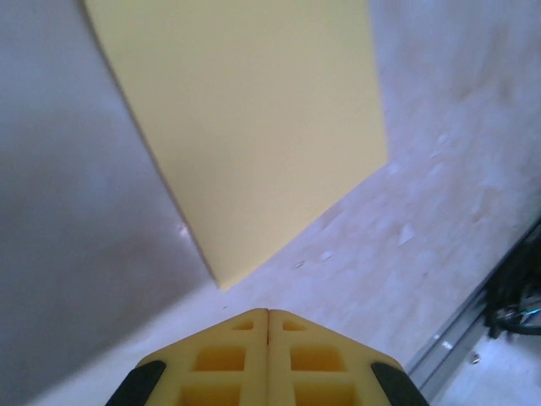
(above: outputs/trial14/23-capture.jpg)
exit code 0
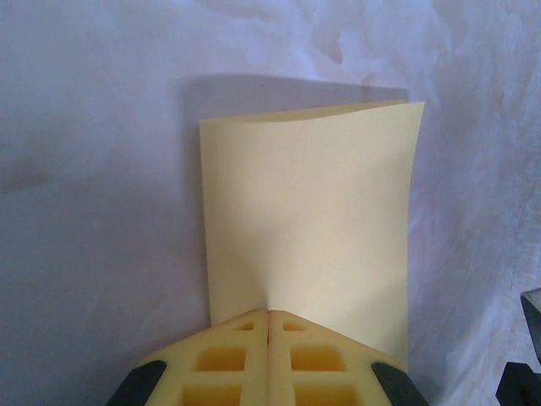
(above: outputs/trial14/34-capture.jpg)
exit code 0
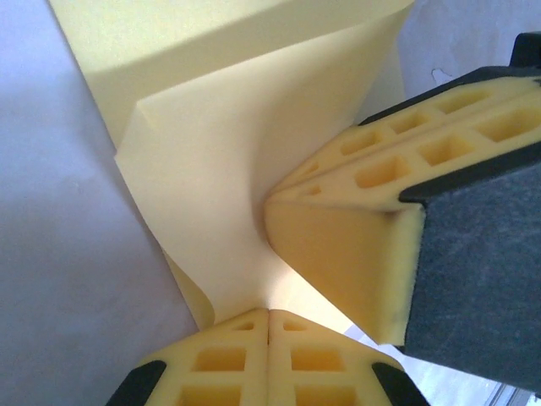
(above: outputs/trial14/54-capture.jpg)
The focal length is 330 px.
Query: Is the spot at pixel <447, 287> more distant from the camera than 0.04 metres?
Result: Yep.
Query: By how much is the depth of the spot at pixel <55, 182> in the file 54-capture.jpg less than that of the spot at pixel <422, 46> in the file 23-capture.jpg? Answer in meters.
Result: 0.09 metres.
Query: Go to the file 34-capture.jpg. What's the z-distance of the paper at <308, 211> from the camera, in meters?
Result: 0.10 metres.
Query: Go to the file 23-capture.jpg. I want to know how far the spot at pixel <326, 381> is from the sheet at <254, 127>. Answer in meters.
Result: 0.08 metres.
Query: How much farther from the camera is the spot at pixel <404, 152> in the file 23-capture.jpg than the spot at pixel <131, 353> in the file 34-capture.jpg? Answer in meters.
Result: 0.09 metres.
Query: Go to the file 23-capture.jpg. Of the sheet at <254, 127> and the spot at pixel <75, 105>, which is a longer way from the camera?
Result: The sheet at <254, 127>.
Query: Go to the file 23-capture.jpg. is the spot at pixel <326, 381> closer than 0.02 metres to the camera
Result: Nope.
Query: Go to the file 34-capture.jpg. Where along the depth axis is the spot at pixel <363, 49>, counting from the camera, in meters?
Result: 0.11 metres.
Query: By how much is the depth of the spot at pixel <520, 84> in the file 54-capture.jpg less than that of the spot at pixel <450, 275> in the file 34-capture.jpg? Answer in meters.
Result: 0.11 metres.
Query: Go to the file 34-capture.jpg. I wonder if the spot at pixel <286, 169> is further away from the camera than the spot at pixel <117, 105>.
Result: Yep.
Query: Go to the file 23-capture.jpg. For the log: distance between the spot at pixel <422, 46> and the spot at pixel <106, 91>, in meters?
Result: 0.14 metres.
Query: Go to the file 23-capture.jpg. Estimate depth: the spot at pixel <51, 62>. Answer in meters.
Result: 0.07 metres.
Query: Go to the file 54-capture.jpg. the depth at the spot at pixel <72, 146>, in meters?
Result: 0.06 metres.
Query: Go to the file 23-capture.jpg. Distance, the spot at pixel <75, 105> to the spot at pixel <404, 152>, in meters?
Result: 0.14 metres.
